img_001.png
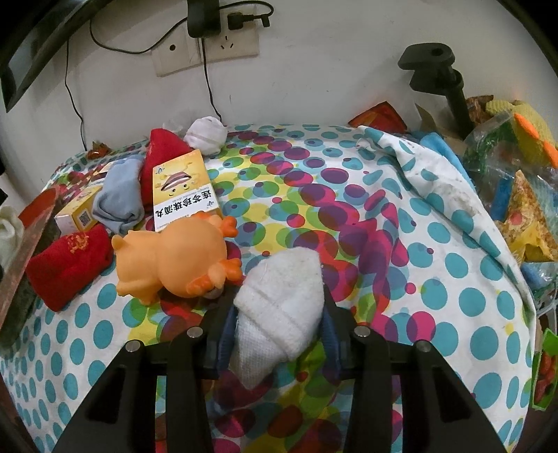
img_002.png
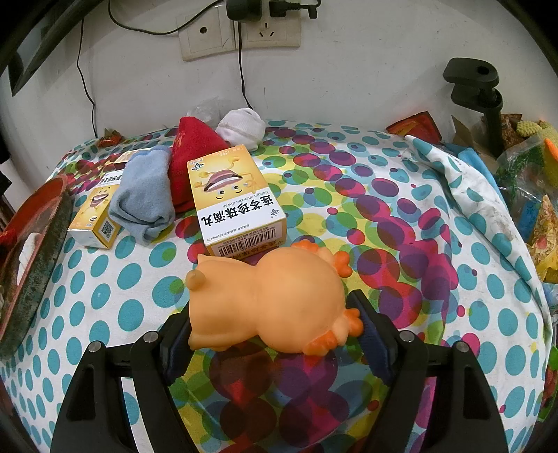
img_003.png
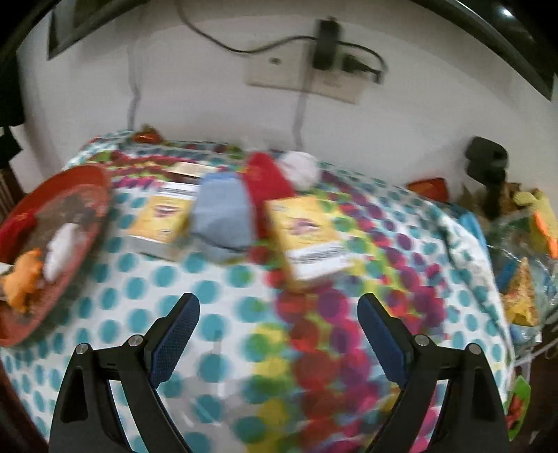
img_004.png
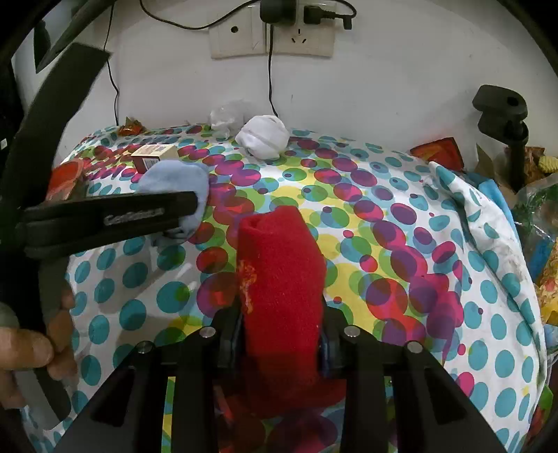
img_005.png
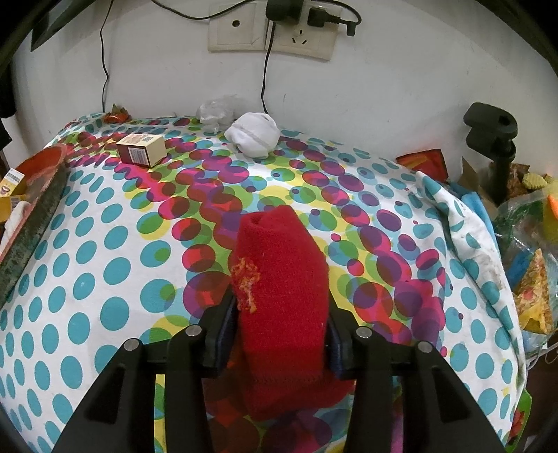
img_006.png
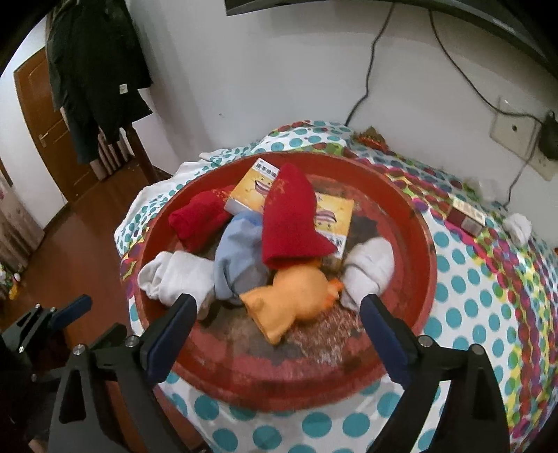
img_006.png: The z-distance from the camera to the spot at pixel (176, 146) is 989mm.
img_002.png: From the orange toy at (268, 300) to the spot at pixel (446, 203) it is 182mm.
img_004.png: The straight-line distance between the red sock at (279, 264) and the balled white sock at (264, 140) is 163mm.
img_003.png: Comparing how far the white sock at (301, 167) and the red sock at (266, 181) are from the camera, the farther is the white sock.
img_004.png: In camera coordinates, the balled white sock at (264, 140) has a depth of 202mm.
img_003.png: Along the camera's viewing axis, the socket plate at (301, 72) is 235mm out.
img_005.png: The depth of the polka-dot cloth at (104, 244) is 133mm.
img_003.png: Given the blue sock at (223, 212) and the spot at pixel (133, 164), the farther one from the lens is the spot at pixel (133, 164).
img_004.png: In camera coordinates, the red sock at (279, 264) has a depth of 81mm.
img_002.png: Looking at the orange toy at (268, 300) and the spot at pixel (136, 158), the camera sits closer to the orange toy at (268, 300).
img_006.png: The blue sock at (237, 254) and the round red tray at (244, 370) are 102mm apart.
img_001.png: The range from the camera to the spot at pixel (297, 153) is 234mm.
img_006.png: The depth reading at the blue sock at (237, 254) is 176mm.
